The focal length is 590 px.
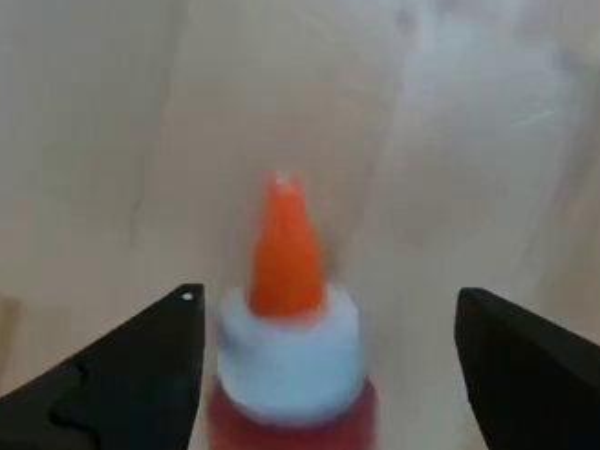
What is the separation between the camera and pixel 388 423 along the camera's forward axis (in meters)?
0.147

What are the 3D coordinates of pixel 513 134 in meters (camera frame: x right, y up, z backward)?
(0.043, 0.019, -0.122)

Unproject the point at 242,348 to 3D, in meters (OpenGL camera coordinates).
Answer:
(-0.011, -0.024, -0.114)

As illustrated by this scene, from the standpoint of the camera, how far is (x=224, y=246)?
0.128 meters

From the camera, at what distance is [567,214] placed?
0.129 m

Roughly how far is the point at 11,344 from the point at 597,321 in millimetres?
135

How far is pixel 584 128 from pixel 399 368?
2.61 inches

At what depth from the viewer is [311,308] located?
0.119m

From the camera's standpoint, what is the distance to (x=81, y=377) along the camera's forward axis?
0.225 feet

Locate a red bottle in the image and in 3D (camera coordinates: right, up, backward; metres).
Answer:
[289,390], at (-0.002, -0.031, -0.114)

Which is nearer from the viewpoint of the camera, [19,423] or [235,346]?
[19,423]

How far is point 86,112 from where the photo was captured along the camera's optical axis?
0.382 feet

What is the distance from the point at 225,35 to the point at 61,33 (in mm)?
31

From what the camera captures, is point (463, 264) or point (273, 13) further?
point (463, 264)

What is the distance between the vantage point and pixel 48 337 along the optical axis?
134mm

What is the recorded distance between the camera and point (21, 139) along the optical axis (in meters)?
0.118

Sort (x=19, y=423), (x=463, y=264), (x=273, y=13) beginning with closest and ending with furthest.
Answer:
(x=19, y=423) → (x=273, y=13) → (x=463, y=264)

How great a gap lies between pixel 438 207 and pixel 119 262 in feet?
0.228
